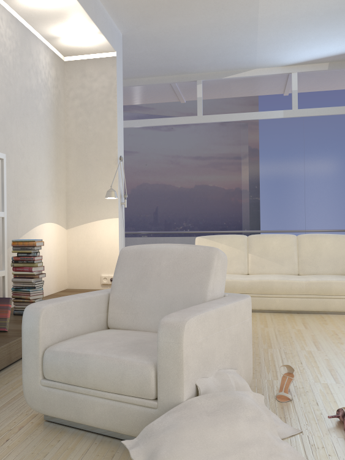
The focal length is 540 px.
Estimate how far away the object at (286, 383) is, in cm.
305.2
